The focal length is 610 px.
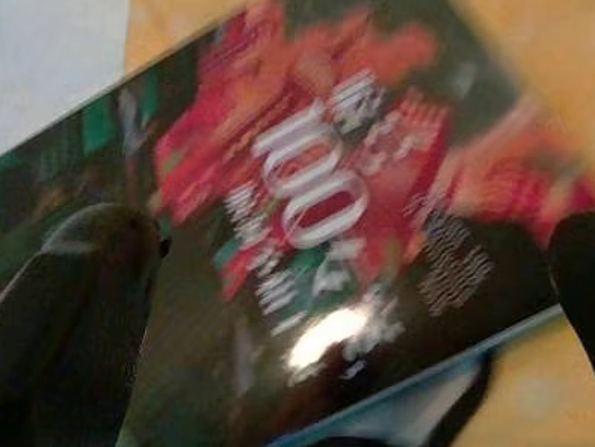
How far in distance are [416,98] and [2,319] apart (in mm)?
131

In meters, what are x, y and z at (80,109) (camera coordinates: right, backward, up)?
(-0.081, -0.231, 0.043)

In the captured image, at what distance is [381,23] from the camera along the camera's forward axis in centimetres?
18.7

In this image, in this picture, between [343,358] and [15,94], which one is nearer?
[343,358]

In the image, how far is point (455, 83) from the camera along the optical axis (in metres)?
0.170

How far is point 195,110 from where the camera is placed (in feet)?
0.671

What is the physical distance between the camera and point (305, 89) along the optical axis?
7.39 inches

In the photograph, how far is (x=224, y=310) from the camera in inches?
6.88

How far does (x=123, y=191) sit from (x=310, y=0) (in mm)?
89

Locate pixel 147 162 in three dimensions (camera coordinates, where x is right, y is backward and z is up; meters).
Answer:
(-0.050, -0.206, 0.021)

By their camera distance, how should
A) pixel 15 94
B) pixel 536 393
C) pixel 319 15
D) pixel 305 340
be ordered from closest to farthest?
1. pixel 536 393
2. pixel 305 340
3. pixel 319 15
4. pixel 15 94

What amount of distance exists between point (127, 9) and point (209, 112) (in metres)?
0.093

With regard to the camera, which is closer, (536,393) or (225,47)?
(536,393)

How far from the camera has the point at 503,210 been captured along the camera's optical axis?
15.5cm

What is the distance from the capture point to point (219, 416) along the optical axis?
6.60 inches

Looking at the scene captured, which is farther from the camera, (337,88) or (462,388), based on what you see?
(337,88)

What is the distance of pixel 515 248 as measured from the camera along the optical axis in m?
0.152

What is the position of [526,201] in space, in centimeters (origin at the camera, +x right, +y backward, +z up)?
(5.9, -15.4, 0.6)

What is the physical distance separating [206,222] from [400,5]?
0.298 ft

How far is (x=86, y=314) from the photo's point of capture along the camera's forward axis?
2.81 inches

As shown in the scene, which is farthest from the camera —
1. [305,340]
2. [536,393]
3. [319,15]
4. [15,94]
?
[15,94]

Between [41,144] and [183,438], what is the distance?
129 mm

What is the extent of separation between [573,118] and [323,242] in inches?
2.94
